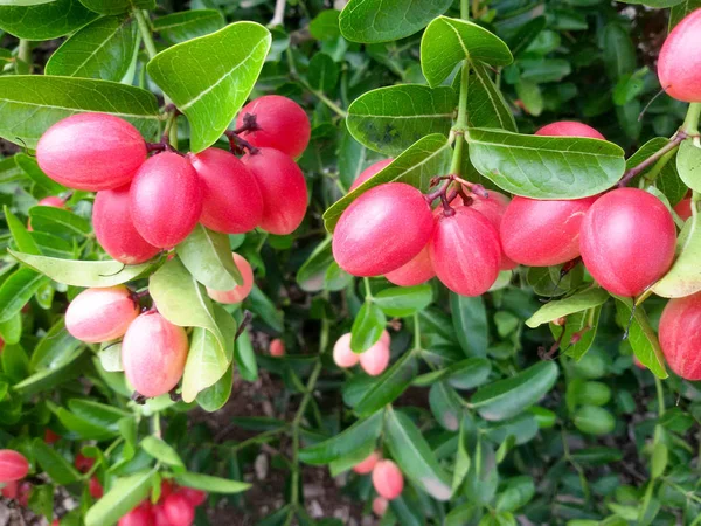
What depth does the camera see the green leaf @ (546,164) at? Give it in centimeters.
19.4 centimeters
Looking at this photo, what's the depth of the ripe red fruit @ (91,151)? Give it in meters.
0.187 meters
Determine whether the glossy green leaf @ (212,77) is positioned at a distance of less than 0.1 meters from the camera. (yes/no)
No
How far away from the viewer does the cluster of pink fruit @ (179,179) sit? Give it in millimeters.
188 millimeters
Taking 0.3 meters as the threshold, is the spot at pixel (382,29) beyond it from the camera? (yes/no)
No
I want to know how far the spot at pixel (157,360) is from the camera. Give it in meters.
0.212 meters
